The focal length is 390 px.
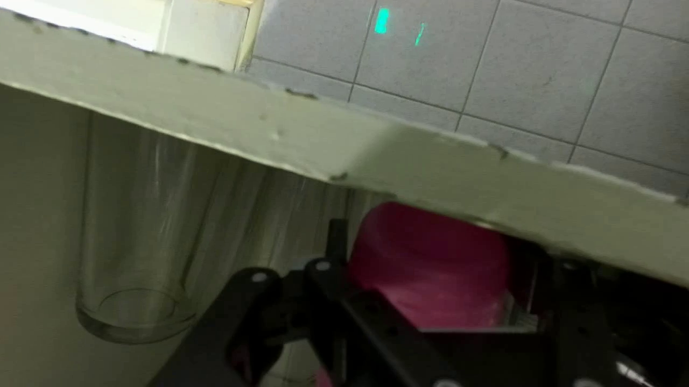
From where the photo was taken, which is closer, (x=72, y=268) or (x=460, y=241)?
(x=460, y=241)

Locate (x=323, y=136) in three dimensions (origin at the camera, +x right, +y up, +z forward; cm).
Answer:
(-0.6, 1.5, 10.3)

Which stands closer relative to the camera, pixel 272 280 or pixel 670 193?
pixel 272 280

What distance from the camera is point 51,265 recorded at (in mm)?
210

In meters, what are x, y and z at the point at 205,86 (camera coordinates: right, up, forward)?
(-0.038, 0.029, 0.105)

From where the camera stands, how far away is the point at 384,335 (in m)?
0.085

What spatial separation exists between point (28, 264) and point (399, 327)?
7.92 inches

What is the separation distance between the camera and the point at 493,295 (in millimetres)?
148

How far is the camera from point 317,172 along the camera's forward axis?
10.6 cm

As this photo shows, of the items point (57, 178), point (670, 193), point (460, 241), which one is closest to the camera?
point (460, 241)

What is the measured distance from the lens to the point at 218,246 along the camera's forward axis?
23.9 centimetres

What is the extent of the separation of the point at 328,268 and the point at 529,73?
347mm

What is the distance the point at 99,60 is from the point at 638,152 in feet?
1.462

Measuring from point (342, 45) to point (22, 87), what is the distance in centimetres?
31.7

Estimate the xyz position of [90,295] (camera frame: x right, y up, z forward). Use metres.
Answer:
(-0.148, -0.058, 0.227)

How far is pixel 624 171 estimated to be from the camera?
1.273 ft

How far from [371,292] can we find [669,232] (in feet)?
0.243

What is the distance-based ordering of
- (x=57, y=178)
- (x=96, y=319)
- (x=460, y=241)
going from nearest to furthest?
1. (x=460, y=241)
2. (x=57, y=178)
3. (x=96, y=319)

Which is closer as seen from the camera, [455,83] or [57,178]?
[57,178]

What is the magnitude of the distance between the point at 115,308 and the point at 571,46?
42.5cm

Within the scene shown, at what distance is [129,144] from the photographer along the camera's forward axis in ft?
0.720

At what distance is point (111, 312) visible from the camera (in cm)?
22.9

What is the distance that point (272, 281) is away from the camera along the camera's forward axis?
4.39 inches
